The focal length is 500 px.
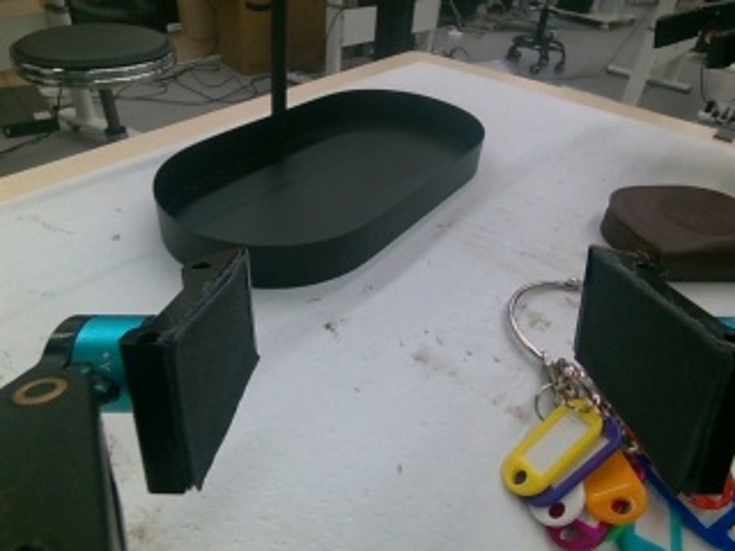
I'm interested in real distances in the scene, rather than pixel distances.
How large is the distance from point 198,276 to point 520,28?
416.2cm

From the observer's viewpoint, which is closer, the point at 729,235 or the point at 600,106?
the point at 729,235

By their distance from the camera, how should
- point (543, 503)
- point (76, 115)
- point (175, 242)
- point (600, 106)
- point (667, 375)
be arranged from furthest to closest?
point (76, 115)
point (600, 106)
point (175, 242)
point (543, 503)
point (667, 375)

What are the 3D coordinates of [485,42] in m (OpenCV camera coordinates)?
(0.790, -1.558, 3.311)

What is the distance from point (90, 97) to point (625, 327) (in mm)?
2150

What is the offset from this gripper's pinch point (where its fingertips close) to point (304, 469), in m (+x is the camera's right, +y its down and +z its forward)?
(-0.036, 0.070, 0.087)

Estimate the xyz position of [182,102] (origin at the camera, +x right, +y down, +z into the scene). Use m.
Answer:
(-0.816, -0.766, 2.201)

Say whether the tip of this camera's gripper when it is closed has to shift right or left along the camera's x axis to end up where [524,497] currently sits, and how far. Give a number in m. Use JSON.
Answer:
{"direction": "right", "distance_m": 0.051}

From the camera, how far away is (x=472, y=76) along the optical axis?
65.4 cm

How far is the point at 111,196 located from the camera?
35.2 centimetres

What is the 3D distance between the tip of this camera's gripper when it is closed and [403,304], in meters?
0.171

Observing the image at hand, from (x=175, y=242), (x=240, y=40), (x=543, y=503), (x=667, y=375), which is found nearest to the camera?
(x=667, y=375)

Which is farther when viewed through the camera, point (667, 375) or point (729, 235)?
point (729, 235)

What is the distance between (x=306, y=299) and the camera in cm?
28.1

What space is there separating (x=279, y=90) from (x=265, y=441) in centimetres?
27.7

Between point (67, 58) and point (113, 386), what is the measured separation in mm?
1123

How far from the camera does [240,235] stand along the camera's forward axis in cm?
32.4

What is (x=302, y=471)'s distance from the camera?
7.85 inches

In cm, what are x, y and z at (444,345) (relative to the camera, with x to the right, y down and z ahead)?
(4.0, 3.7, 26.1)

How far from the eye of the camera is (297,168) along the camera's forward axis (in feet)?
1.328

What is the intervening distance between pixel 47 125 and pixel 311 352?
2.083m

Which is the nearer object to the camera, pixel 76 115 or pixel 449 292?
pixel 449 292

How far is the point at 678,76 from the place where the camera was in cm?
294.6

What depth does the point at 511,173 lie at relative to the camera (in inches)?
16.90

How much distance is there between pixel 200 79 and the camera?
2.447m

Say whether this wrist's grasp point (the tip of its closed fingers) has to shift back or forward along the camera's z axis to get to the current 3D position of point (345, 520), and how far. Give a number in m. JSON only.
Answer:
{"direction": "forward", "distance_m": 0.072}

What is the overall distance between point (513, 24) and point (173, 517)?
424.1cm
